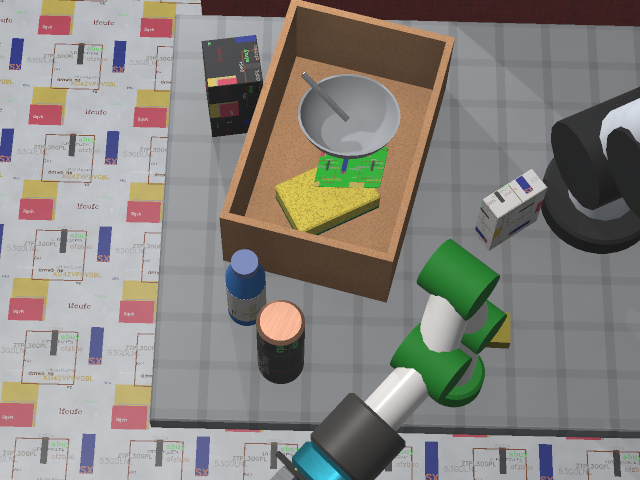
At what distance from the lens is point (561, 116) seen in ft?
6.529

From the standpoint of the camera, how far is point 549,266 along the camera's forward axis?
1906 millimetres

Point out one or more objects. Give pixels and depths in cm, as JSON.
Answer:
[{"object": "can", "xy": [280, 341], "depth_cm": 171.8}, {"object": "box", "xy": [510, 209], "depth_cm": 183.3}]

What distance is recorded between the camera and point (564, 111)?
78.47 inches

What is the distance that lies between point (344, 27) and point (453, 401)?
0.467 m

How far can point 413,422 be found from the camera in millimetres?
1823

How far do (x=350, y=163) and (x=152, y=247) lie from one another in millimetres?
937

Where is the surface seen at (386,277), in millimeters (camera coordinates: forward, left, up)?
(1817, -75, -42)

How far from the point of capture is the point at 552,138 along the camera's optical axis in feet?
6.007

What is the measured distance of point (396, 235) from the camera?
70.36 inches

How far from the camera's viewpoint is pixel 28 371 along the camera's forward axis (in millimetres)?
2676

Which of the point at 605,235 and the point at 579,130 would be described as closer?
the point at 579,130

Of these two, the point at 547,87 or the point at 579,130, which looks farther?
the point at 547,87

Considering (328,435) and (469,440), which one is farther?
(469,440)

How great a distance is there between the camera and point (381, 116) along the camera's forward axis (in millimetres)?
1911

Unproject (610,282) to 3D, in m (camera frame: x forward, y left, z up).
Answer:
(1.899, -0.344, -0.050)

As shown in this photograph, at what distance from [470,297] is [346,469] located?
0.627ft

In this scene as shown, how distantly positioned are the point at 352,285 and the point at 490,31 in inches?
15.92
